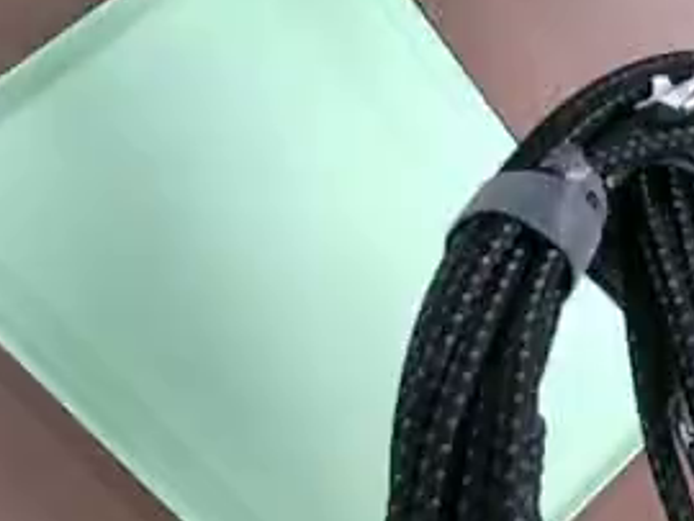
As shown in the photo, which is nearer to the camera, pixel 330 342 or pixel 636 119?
pixel 636 119

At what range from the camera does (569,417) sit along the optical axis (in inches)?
22.79

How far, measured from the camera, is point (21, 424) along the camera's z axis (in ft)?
1.708

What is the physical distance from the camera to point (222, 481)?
21.30 inches

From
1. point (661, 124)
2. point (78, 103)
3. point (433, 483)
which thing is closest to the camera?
point (433, 483)

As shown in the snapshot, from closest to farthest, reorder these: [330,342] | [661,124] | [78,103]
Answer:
1. [661,124]
2. [78,103]
3. [330,342]

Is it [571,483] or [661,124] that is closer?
[661,124]

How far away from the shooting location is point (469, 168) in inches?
22.16

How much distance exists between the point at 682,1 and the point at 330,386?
31.3cm

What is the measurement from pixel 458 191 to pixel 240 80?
5.15 inches

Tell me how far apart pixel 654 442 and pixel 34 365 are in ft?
1.325

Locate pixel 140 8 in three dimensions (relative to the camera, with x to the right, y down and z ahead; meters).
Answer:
(-0.098, -0.123, 0.518)

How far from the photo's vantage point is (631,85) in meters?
0.157

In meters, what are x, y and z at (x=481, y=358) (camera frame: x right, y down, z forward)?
(0.019, 0.014, 0.141)

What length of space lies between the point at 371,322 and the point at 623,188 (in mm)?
396

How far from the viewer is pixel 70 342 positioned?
1.711 feet

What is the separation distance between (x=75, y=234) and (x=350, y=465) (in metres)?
0.186

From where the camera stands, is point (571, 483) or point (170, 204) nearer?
point (170, 204)

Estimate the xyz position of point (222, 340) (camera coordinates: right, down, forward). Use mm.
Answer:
(-63, 42, 537)

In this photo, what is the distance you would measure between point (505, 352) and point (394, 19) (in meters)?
0.431

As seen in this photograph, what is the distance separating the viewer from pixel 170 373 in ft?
1.749

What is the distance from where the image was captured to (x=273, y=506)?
1.797 ft

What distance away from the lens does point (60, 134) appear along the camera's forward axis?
1.686ft
